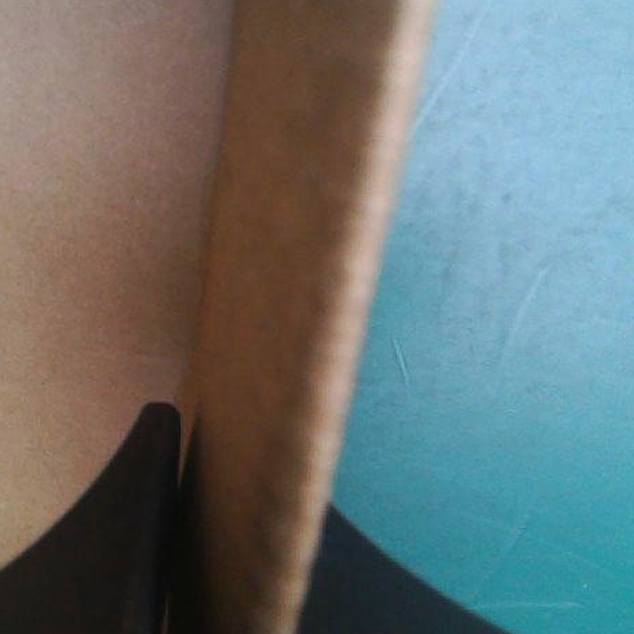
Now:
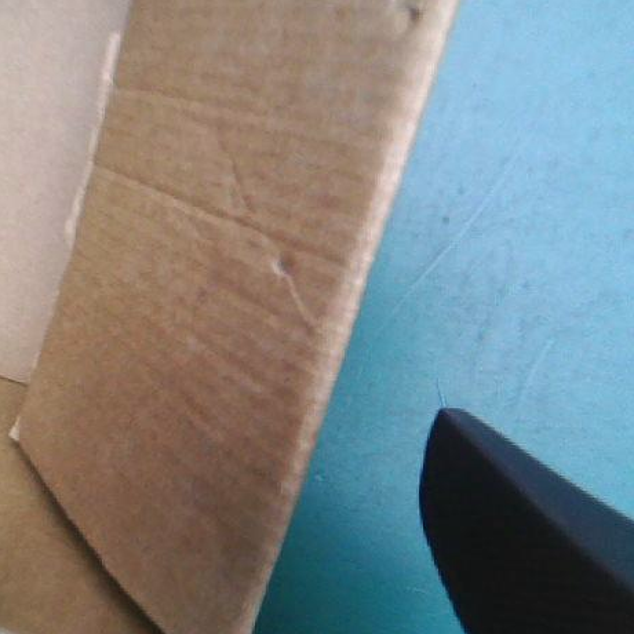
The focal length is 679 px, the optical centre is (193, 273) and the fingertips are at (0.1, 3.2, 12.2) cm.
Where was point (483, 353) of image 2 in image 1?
[451, 295]
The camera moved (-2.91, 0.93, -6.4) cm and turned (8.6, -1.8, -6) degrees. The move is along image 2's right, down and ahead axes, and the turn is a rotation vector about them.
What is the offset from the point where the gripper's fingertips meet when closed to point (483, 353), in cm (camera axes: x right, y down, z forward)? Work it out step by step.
In image 1: (451, 295)
Lens distortion: small
Without the rotation = (451, 295) rotated by (-8.6, 1.8, 6) degrees = (472, 428)
Shift in y = 428 − 353 = 75 px
Pixels from centre = 428 − 273 = 155 px
Depth = (focal length × move down − pixels from centre × move ahead) ÷ shift = (679 × 0.93 − 155 × (-6.4)) ÷ 75 = (631.47 − (-992)) ÷ 75 = 1623.47 ÷ 75 = 21.6 cm
Right of the camera = (x − centre x) × depth ÷ focal length = (483 − 193) × 21.6 ÷ 679 = 9.2 cm
Down from the camera = (y − centre y) × depth ÷ focal length = (353 − 273) × 21.6 ÷ 679 = 2.5 cm
From the fingertips = (right, down, depth) − fingertips = (9.2, 2.5, 21.6) − (0.1, 3.2, 12.2) = (9.1, -0.7, 9.4) cm
Would closing now pinch that exact spot? no
